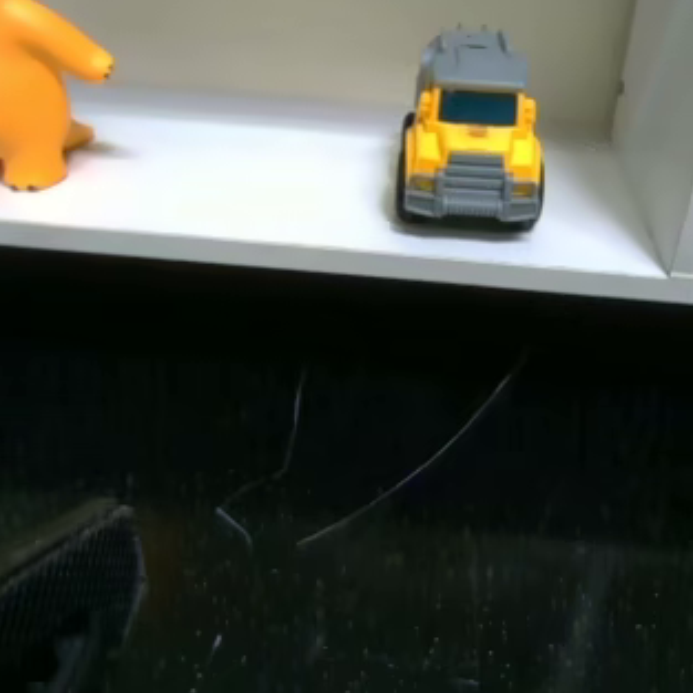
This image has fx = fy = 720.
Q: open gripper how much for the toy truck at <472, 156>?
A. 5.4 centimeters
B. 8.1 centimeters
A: A
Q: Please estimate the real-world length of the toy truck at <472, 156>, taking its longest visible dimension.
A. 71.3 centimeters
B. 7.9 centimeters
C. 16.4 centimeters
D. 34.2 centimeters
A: B
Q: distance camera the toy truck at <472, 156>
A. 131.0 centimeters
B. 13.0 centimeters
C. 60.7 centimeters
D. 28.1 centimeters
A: D
